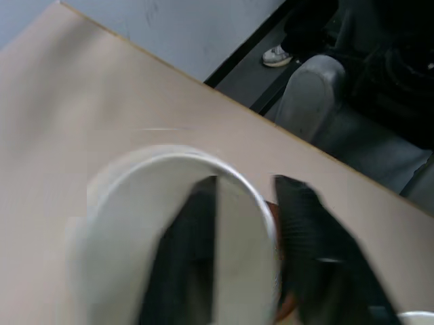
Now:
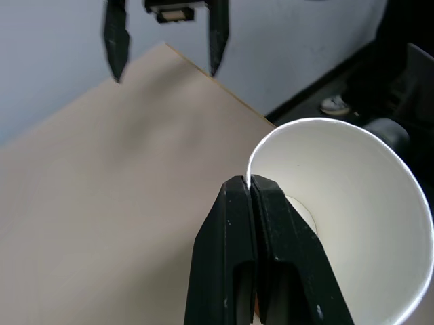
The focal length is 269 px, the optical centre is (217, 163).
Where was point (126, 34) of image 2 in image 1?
out of view
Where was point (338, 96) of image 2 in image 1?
[278, 46]
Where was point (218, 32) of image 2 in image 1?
moved
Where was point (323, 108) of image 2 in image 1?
[265, 61]
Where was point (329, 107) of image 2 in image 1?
[271, 60]
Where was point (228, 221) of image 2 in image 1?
on the gripper
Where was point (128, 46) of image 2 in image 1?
out of view
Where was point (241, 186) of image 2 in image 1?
on the gripper
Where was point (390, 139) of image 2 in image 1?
[326, 77]
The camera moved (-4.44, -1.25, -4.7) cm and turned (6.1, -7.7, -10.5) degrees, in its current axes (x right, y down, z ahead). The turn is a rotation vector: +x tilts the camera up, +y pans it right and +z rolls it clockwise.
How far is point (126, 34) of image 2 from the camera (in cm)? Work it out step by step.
Match in image 1: out of view, so can't triangulate
Estimated depth ≈ 22.0 cm
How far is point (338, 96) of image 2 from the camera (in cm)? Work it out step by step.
Match in image 1: (278, 46)
Lens distortion: small
Corrected for the turn = (278, 46) rotated by (-6.1, 7.7, 10.5) degrees = (332, 90)
Shift in x = 332 - 338 = -6 px, too small to triangulate
Estimated depth ≈ 112.2 cm
